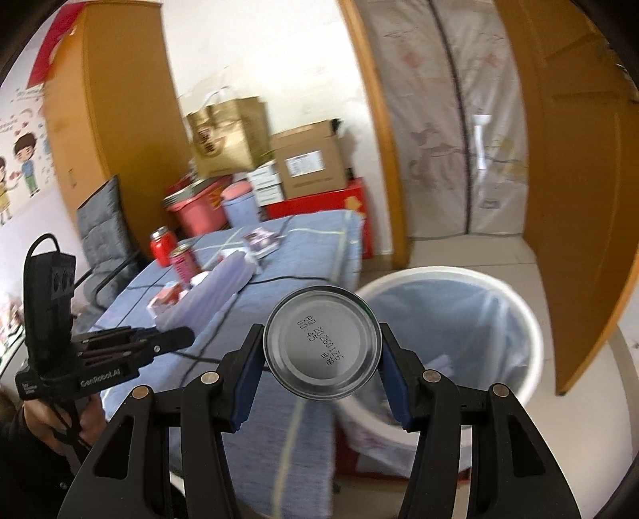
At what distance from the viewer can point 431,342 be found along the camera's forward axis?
1.074 ft

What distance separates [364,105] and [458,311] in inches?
34.18

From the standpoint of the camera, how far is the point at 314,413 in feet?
0.718

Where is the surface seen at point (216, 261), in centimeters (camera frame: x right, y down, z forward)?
(-22.8, -1.7, 52.4)

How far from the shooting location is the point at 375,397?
250 mm

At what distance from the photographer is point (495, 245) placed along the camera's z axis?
112.1cm

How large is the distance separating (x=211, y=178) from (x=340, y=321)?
109.1 centimetres

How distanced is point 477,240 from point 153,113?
1869 mm

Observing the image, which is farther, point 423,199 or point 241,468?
point 423,199

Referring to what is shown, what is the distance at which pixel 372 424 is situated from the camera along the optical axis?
0.550ft

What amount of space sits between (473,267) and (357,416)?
1.154 meters

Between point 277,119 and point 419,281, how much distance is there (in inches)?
37.94

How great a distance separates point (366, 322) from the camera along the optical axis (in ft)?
0.344

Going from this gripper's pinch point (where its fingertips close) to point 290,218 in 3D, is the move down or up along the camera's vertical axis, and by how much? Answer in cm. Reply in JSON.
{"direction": "up", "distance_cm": 16.5}

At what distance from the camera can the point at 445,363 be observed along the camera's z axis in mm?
295

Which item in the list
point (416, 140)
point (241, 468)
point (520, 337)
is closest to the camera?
point (241, 468)

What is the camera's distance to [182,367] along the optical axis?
0.882ft

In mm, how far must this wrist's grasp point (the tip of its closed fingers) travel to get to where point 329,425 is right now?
152

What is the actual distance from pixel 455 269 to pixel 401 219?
2.615 ft

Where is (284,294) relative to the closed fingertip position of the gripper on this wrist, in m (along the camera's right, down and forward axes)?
(-0.047, -0.001, 0.217)

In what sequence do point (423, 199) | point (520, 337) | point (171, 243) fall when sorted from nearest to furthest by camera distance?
1. point (520, 337)
2. point (171, 243)
3. point (423, 199)

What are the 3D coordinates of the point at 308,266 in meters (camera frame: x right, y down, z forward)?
(-0.014, -0.003, 0.398)

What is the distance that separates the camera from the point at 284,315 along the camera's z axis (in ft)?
0.349

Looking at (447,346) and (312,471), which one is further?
(447,346)

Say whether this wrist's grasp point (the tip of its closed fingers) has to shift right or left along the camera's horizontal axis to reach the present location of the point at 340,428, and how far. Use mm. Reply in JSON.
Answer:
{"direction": "right", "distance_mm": 24}

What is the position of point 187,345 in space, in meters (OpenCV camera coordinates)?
(-0.112, 0.066, 0.184)

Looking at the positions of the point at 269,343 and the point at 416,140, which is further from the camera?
the point at 416,140
